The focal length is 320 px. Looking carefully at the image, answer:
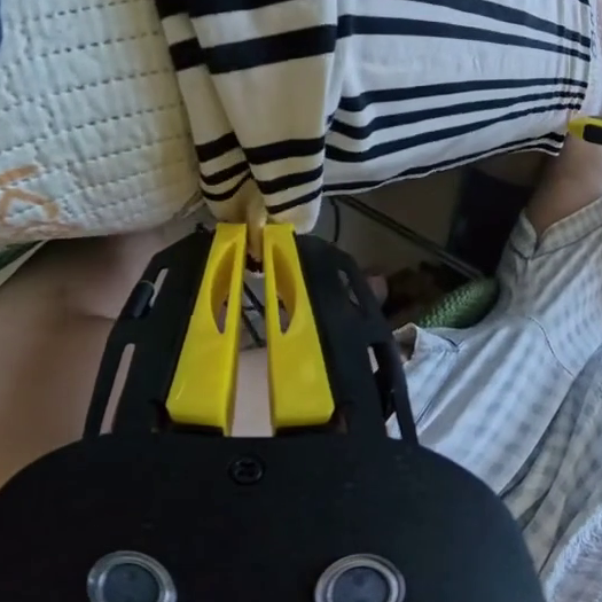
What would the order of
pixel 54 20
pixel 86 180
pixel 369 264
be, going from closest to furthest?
pixel 54 20 → pixel 86 180 → pixel 369 264

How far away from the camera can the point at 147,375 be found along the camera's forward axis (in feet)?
0.229

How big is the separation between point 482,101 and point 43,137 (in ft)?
0.977

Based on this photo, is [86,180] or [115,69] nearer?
[115,69]

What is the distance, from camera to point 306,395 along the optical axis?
73mm

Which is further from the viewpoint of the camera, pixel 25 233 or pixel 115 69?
pixel 25 233

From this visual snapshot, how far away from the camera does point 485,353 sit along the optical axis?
33.5 cm

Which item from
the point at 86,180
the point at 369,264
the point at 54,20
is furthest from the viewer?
the point at 369,264

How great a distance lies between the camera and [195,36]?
82mm

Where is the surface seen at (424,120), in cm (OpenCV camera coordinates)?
(9.0, -11.7, 19.0)

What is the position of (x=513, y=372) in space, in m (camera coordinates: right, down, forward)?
(0.227, 0.087, 0.313)

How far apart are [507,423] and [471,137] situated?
27.7 centimetres

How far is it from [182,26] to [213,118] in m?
0.038

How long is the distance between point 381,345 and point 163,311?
0.190ft

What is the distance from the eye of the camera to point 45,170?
0.093 meters

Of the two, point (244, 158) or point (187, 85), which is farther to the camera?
point (244, 158)

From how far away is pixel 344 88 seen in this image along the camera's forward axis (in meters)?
0.137

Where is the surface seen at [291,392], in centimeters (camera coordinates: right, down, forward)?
(-0.2, 2.1, 7.3)

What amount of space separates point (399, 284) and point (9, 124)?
1.208 meters

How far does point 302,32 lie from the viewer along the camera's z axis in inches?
3.27

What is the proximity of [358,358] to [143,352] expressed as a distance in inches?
2.06

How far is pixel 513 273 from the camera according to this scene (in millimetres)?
410

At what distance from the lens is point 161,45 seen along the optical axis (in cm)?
8.6
